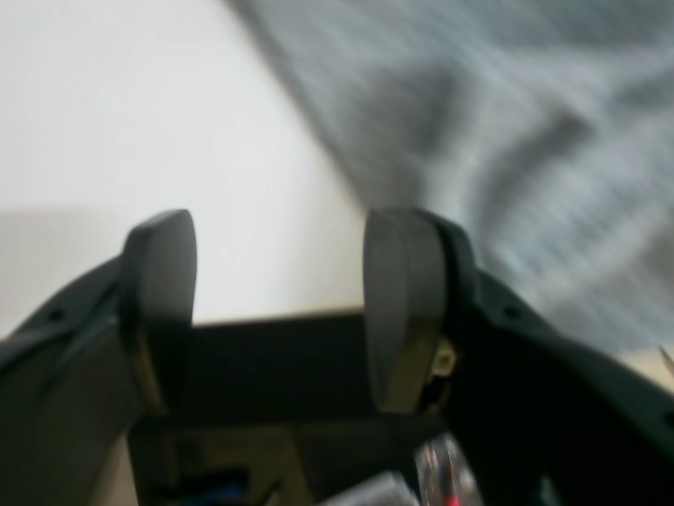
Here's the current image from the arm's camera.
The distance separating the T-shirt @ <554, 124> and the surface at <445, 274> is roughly 5.0 in.
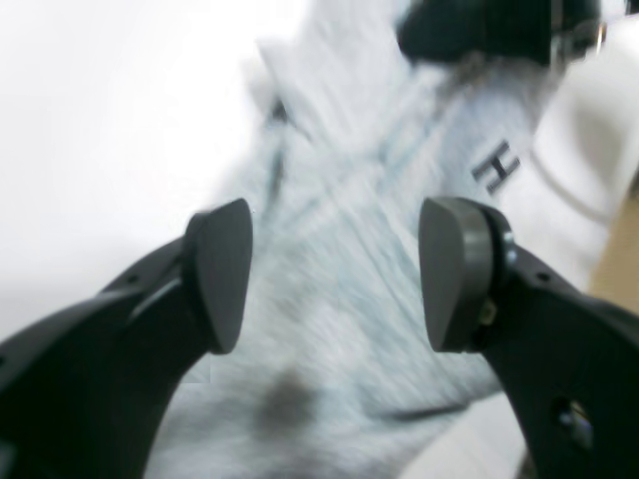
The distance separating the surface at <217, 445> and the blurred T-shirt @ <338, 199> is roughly 6.7 in.
